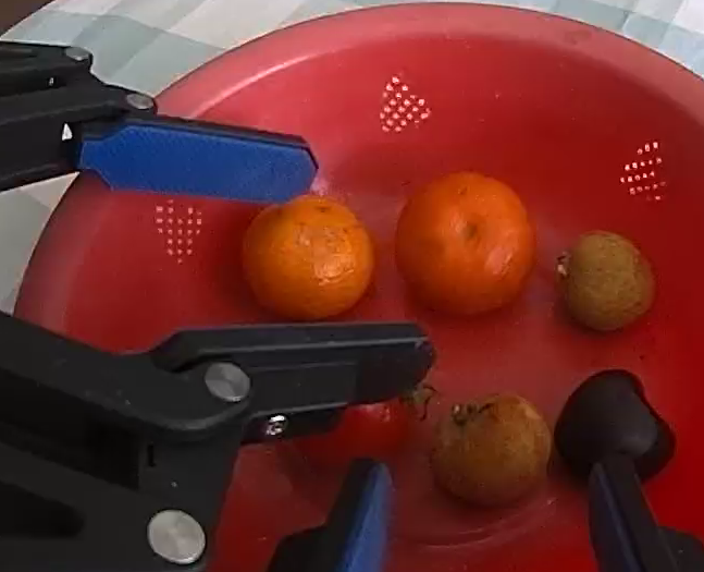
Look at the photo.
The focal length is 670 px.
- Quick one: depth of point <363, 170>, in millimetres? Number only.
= 215
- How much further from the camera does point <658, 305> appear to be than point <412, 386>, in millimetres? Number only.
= 41
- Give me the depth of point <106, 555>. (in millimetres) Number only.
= 71
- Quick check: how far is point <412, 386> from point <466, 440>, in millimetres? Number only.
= 28
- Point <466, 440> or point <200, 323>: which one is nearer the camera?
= point <466, 440>
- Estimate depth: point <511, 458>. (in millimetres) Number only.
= 147
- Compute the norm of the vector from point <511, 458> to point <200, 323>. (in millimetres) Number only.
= 96
